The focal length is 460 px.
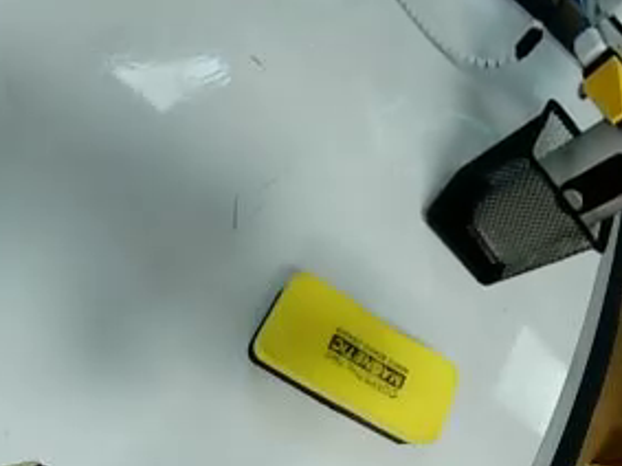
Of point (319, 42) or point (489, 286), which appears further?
point (319, 42)

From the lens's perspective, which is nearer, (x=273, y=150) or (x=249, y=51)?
(x=273, y=150)

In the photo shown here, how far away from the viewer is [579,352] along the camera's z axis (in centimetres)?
32.1

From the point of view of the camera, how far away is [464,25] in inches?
17.88

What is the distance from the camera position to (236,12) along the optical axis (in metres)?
0.334

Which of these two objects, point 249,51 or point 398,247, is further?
point 249,51

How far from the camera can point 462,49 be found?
0.429 metres

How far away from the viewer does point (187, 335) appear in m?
0.225

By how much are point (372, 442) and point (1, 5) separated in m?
0.398

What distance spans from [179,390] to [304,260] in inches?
4.00

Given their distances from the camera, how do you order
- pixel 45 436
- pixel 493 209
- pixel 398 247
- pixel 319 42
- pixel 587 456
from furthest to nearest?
pixel 587 456 → pixel 319 42 → pixel 398 247 → pixel 493 209 → pixel 45 436

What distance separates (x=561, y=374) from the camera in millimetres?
305

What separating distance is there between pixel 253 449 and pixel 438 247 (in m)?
0.178

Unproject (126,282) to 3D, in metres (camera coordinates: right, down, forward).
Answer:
(-0.095, 0.024, 0.224)

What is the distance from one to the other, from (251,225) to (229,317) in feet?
0.183

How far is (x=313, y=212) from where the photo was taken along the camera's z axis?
0.925 ft

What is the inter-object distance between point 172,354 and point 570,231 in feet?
0.747

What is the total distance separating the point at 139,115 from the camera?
0.267 m

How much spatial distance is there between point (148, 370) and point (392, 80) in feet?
0.936

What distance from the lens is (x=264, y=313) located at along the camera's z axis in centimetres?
24.4

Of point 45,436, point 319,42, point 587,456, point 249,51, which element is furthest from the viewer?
point 587,456

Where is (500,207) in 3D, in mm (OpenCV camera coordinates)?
(116, -17, 269)

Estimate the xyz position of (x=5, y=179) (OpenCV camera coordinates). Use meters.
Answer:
(-0.172, -0.034, 0.220)
